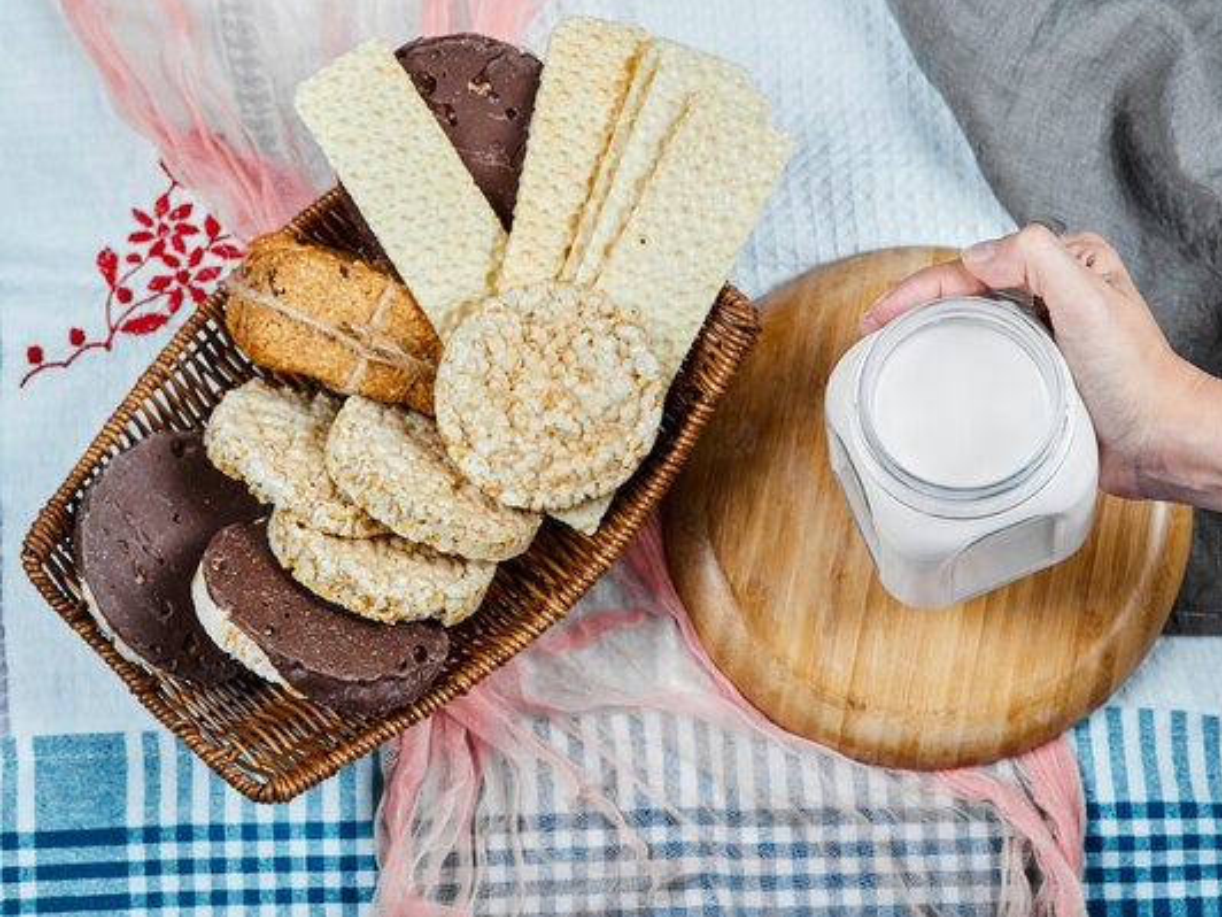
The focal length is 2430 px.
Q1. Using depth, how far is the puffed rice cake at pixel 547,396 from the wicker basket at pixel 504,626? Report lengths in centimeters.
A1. About 10.1 cm apart.

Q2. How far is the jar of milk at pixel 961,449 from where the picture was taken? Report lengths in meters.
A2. 0.859 m, roughly.

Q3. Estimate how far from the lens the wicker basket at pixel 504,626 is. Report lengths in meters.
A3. 0.964 m or so.

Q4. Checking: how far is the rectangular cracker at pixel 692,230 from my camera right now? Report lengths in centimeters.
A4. Approximately 94.4 cm.

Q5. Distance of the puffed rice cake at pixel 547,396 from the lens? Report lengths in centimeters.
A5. Approximately 92.4 cm.

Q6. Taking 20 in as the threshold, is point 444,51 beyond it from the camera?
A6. yes

